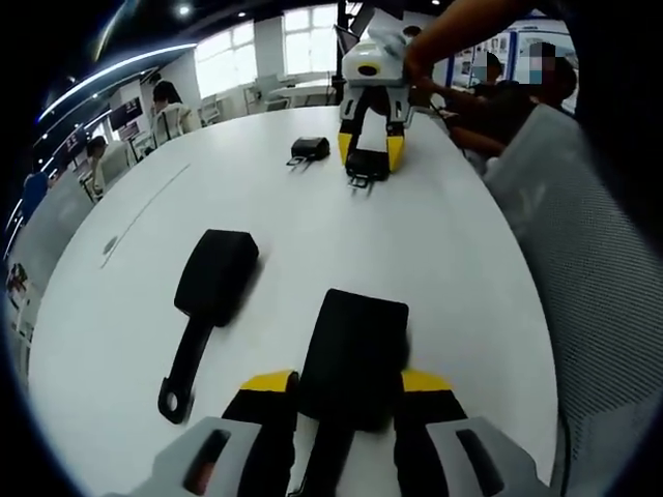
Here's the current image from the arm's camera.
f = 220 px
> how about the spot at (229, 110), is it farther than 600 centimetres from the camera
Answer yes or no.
No
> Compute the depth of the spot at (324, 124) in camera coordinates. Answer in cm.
Somewhere near 43.3 centimetres.
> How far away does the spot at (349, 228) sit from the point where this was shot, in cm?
About 20.0 centimetres from the camera.
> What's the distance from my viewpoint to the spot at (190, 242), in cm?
19.9 centimetres from the camera.
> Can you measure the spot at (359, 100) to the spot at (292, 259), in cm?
roughly 23.7 centimetres
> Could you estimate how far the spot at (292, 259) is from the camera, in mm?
179 millimetres or so.
